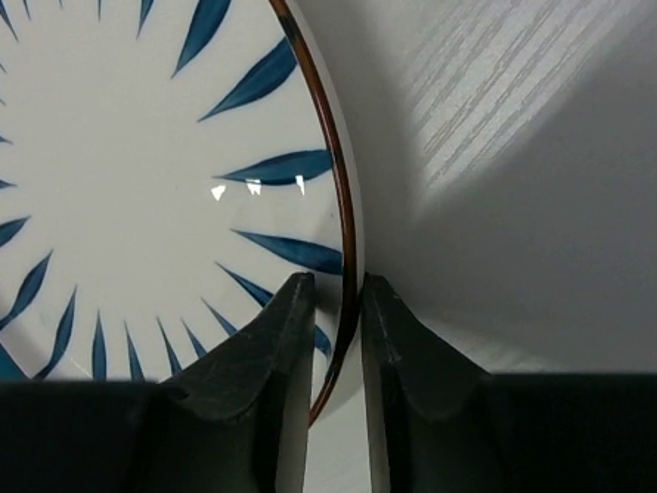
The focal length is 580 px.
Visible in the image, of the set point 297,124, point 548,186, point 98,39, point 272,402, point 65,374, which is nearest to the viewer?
point 272,402

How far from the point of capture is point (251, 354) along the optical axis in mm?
92

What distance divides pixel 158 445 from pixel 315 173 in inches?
4.09

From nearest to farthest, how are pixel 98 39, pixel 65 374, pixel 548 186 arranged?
pixel 548 186
pixel 98 39
pixel 65 374

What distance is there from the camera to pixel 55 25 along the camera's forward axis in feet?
0.55

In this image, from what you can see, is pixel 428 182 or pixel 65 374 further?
pixel 65 374

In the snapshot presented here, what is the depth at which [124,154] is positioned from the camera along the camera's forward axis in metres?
0.17

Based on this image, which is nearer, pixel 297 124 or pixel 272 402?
pixel 272 402

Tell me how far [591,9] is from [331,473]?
5.89 inches

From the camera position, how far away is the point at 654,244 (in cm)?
10.9

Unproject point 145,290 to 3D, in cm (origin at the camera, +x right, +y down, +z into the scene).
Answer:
(-6.1, 1.4, 19.6)

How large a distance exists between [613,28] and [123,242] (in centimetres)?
15.5

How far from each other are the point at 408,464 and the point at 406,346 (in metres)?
0.05

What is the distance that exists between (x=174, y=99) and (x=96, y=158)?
0.143 feet

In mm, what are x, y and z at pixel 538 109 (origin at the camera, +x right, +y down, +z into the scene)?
(41, -27, 111)

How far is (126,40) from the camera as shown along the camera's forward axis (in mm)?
156

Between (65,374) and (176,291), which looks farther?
(65,374)

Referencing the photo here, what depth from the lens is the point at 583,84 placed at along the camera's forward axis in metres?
0.10

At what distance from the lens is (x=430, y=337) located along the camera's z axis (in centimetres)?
9.8

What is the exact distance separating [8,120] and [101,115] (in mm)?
49

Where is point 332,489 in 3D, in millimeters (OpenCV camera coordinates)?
(1, 77, 189)

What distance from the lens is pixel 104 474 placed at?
33 mm

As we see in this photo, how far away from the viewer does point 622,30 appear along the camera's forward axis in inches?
3.87
